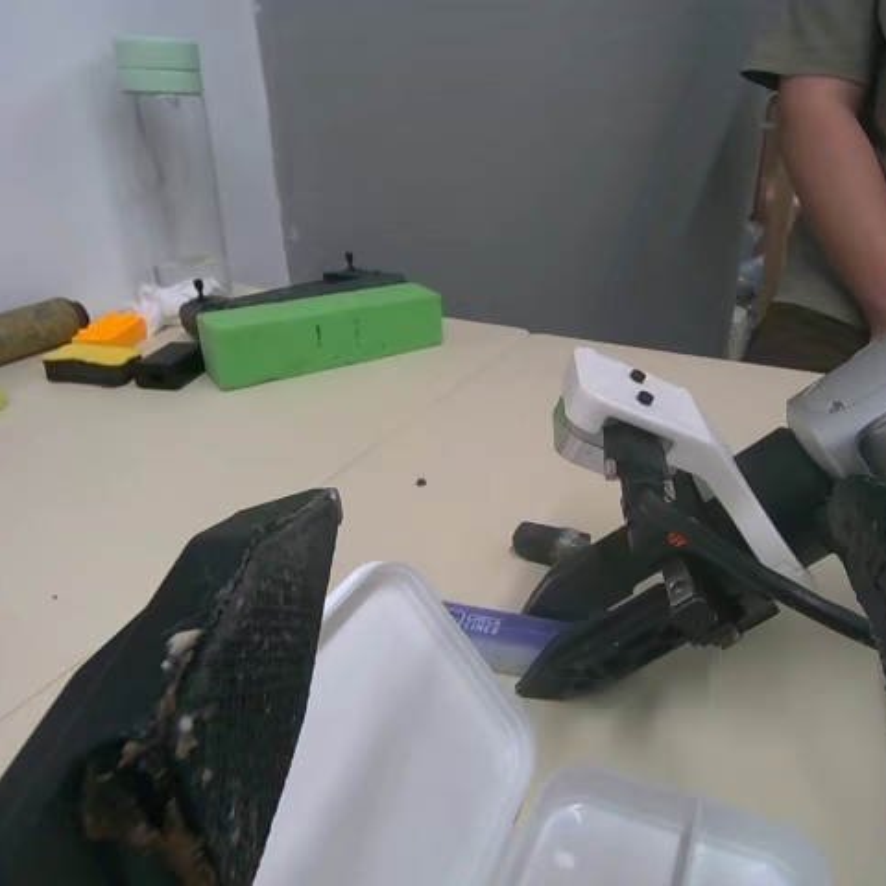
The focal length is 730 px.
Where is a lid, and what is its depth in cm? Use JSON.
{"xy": [157, 65], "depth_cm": 62.1}
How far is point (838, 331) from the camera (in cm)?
79.2
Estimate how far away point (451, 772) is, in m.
0.208
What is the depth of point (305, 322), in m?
0.575
